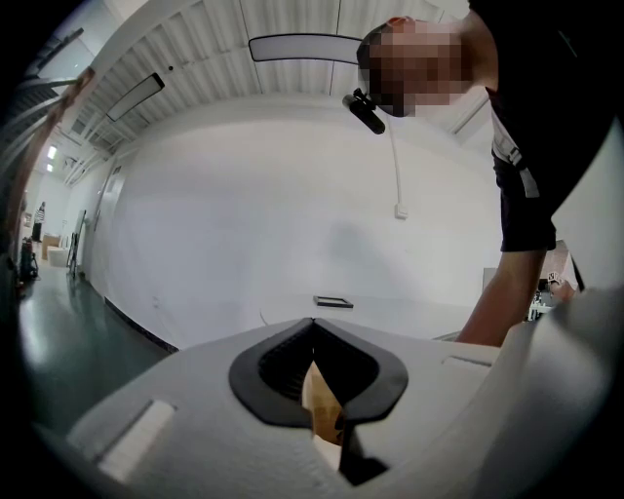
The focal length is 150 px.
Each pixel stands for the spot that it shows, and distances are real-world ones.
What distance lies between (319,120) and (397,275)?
1.453m

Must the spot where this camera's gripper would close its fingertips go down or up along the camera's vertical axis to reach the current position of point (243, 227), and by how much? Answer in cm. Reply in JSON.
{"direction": "up", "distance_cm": 18.7}

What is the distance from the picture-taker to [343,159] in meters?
1.024

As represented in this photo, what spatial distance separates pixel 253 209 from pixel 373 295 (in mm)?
982

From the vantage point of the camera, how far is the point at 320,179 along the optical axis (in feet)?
3.252

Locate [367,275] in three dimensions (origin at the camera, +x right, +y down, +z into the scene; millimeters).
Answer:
(343, 179, 893)

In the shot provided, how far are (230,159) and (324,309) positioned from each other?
130.3 centimetres

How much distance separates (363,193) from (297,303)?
2.779 ft

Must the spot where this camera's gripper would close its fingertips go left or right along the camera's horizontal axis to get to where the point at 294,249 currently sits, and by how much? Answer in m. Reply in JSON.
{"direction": "left", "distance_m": 0.122}

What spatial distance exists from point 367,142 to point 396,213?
0.680m

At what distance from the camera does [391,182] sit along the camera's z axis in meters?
1.002

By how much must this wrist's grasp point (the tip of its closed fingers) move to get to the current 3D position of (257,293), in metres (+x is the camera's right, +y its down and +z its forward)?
(-0.354, 0.240, 0.757)

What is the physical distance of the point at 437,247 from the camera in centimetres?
93.3

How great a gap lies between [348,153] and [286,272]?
1.016 meters

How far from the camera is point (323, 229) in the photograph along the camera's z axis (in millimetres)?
935

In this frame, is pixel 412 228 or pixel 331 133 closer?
pixel 412 228

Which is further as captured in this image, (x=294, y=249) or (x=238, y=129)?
(x=238, y=129)

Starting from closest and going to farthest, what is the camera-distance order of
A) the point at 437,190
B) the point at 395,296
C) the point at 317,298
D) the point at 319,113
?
the point at 317,298
the point at 395,296
the point at 437,190
the point at 319,113

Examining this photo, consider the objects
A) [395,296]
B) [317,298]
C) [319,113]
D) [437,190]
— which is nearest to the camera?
[317,298]

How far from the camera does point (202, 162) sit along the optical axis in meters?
1.019

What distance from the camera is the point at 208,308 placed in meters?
0.846

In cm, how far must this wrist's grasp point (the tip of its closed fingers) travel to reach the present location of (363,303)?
67.8

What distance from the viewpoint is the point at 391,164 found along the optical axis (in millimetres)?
1030

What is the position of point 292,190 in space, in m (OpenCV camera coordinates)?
(-0.146, -0.395, 0.975)

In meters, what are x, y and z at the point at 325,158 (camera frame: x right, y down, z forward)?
(0.092, -0.681, 1.021)

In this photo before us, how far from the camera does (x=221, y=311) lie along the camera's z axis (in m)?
0.845

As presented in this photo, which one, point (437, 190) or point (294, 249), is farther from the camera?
point (437, 190)
